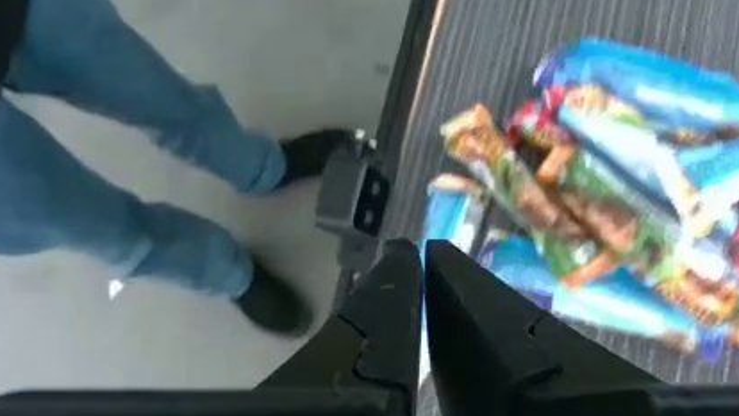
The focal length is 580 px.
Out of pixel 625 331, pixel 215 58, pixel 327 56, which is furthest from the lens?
pixel 215 58

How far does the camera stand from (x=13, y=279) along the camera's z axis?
59.29 inches

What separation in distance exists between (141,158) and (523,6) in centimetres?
130.7

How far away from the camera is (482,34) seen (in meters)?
0.391

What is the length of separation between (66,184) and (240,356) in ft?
2.025

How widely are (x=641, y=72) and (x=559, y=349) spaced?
310 mm

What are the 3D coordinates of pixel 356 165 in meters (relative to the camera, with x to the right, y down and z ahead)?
(-0.008, -0.026, 0.343)

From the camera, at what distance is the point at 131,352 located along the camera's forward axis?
4.431ft

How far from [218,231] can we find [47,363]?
2.052 ft

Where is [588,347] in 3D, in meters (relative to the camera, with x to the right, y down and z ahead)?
(0.025, 0.016, 0.068)

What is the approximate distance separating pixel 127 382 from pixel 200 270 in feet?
1.374

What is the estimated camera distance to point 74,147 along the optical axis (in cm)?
157.9

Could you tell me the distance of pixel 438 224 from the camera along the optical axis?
0.350 metres

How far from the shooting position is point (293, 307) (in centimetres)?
125.0

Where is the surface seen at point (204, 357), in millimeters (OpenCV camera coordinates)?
(-359, 324, 1290)

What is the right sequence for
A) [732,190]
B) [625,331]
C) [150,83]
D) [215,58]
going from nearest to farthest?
[732,190]
[625,331]
[150,83]
[215,58]

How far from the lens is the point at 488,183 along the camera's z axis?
1.152 ft

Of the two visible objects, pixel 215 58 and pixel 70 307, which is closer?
pixel 70 307

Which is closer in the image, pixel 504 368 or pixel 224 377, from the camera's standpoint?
pixel 504 368

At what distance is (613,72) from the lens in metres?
0.335

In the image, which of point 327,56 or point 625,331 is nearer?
point 625,331

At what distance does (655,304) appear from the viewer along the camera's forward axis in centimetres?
30.0

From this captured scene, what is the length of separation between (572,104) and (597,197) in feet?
0.183
